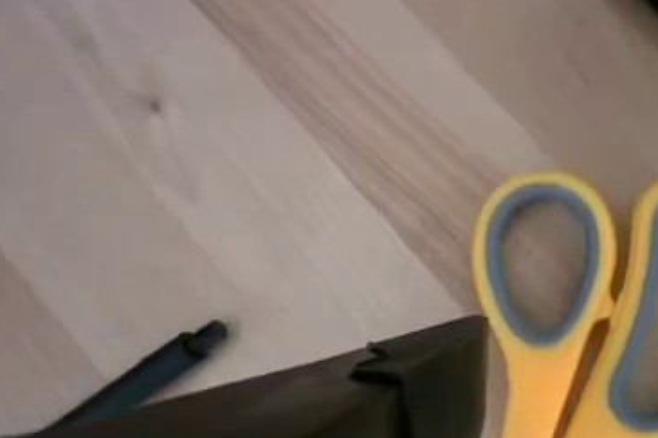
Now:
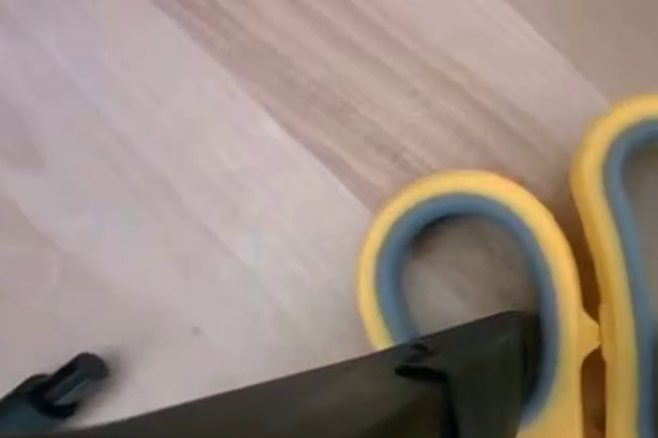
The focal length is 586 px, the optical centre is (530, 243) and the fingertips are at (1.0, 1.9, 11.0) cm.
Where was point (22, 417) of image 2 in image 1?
[175, 358]
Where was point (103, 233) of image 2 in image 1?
[232, 244]
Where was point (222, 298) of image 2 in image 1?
[303, 291]
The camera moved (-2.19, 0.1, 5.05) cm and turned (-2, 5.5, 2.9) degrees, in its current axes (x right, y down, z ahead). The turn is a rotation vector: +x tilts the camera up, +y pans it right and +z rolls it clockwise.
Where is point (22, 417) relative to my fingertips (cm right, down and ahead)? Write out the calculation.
Same point in image 1: (175, 358)
Lens distortion: small
Without the rotation = (175, 358) rotated by (2, -5.5, -2.9) degrees = (102, 364)
Disparity in x = 102 − 22 = 80 px
Pixels from centre = 102 − 530 = -428 px
Depth = (focal length × move right − pixels from centre × move ahead) ÷ disparity = (586 × (-2.19) − (-428) × 5.05) ÷ 80 = (-1283.34 − (-2161.4)) ÷ 80 = 878.06 ÷ 80 = 11.0 cm
Right of the camera ≈ -9.7 cm
Down from the camera ≈ 3.3 cm
From the fingertips = (right, down, depth) − fingertips = (-9.7, 3.3, 11.0) − (1.0, 1.9, 11.0) = (-10.7, 1.4, 0.0) cm
Between the fingers? no
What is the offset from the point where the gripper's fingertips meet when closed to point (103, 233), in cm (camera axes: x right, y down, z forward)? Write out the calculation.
Same point in image 1: (232, 244)
Lens distortion: small
Without the rotation = (232, 244) rotated by (2, -5.5, -2.9) degrees = (157, 240)
Disparity in x = 157 − 103 = 54 px
Pixels from centre = 157 − 530 = -373 px
Depth = (focal length × move right − pixels from centre × move ahead) ÷ disparity = (586 × (-2.19) − (-373) × 5.05) ÷ 54 = (-1283.34 − (-1883.65)) ÷ 54 = 600.31 ÷ 54 = 11.1 cm
Right of the camera = (x − centre x) × depth ÷ focal length = (103 − 530) × 11.1 ÷ 586 = -8.1 cm
Down from the camera = (y − centre y) × depth ÷ focal length = (233 − 243) × 11.1 ÷ 586 = -0.2 cm
From the fingertips = (right, down, depth) − fingertips = (-8.1, -0.2, 11.1) − (1.0, 1.9, 11.0) = (-9.1, -2.1, 0.1) cm
Between the fingers? no
